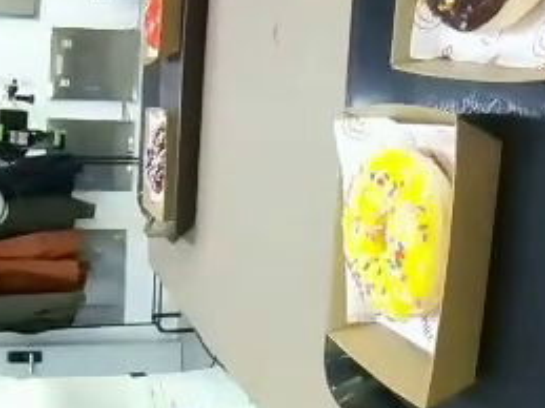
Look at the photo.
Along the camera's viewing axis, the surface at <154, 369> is 15 ft out.
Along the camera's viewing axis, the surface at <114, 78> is 14 ft out.
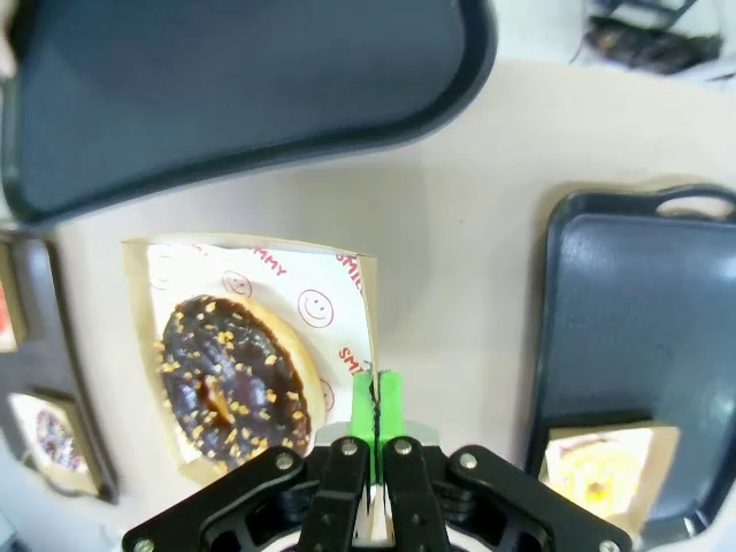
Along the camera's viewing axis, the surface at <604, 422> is 1 ft out.
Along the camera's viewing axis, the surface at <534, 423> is 1 ft out.
